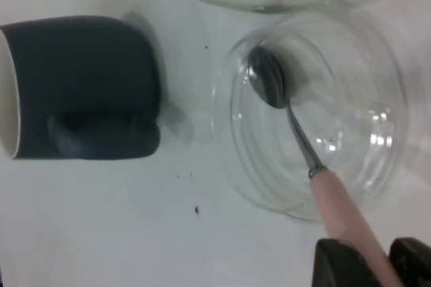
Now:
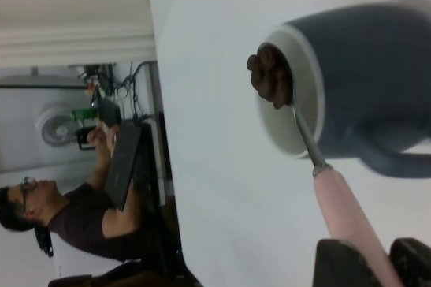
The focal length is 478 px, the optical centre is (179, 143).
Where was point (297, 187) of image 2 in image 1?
[81, 217]
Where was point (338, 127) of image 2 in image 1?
[40, 118]
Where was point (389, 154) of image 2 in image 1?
[82, 139]
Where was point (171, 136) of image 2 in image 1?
out of view
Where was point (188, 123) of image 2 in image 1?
[4, 177]
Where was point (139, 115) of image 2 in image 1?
out of view
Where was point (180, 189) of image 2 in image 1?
[3, 252]
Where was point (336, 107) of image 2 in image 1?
[35, 98]
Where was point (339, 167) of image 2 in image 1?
[105, 187]
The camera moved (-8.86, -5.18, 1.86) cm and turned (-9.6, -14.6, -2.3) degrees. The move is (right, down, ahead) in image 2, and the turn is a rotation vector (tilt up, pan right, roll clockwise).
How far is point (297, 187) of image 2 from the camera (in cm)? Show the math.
Match in image 1: (81, 217)
Lens distortion: small
Without the rotation = (81, 217) rotated by (9.6, 14.6, 2.3) degrees = (204, 134)
Shift in x = 204 − 297 = -93 px
Pixels from centre = 204 − 179 = 25 px
Depth = (focal length × move right − pixels from centre × move ahead) ÷ shift = (478 × (-8.86) − 25 × 1.86) ÷ (-93) = (-4235.08 − 46.5) ÷ (-93) = -4281.58 ÷ (-93) = 46.0 cm
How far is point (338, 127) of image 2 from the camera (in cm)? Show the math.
Match in image 1: (40, 118)
Lens distortion: small
Without the rotation = (40, 118) rotated by (9.6, 14.6, 2.3) degrees = (167, 35)
Shift in x = 167 − 338 = -171 px
Pixels from centre = 167 − 179 = -12 px
Depth = (focal length × move right − pixels from centre × move ahead) ÷ shift = (478 × (-8.86) − (-12) × 1.86) ÷ (-171) = (-4235.08 − (-22.32)) ÷ (-171) = -4212.76 ÷ (-171) = 24.6 cm
